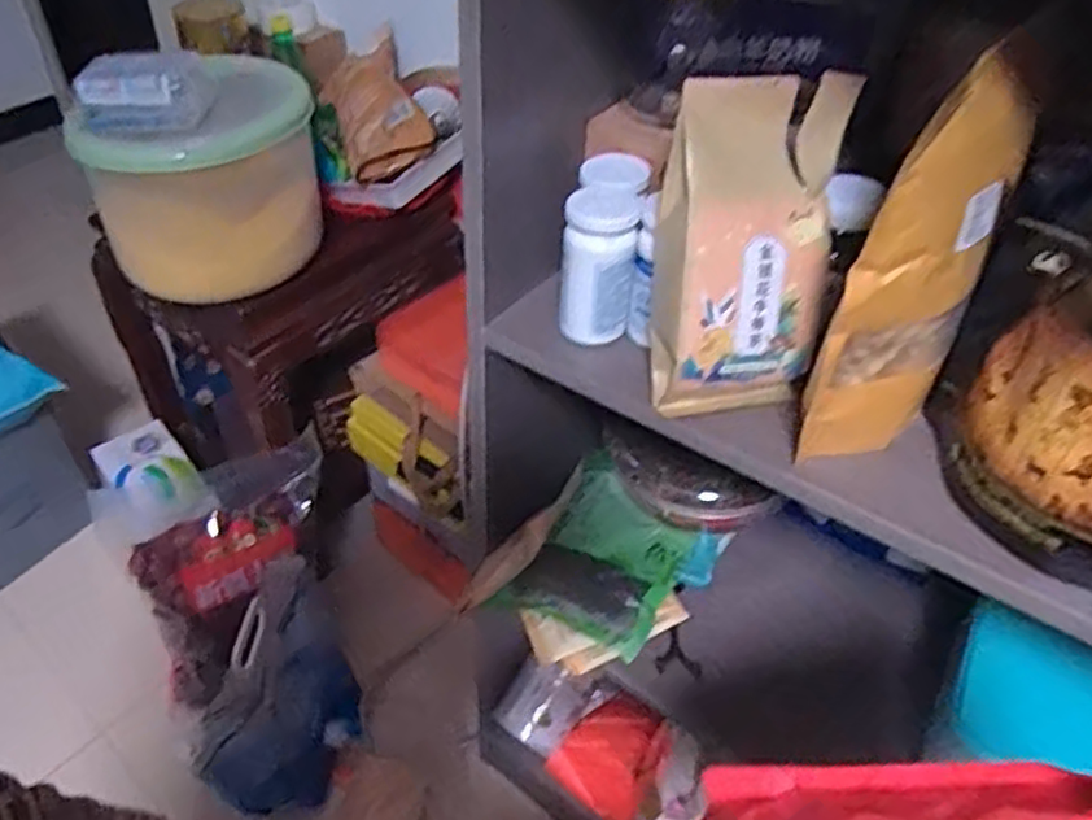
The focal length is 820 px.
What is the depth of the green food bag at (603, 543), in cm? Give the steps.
Opposite edges: (610, 458), (485, 603)
Physical size ≈ 19.3 cm
Apparent size = sqrt((610 - 485)^2 + (603 - 458)^2) = 191 px
Distance from the camera = focal length * physical size / apparent size = 820 * 19.3 / 191 = 82.9 cm
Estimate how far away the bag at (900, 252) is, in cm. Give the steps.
Opposite edges: (1000, 44), (832, 457)
Physical size ≈ 24.5 cm
Apparent size = sqrt((1000 - 832)^2 + (457 - 44)^2) = 446 px
Distance from the camera = focal length * physical size / apparent size = 820 * 24.5 / 446 = 45.0 cm
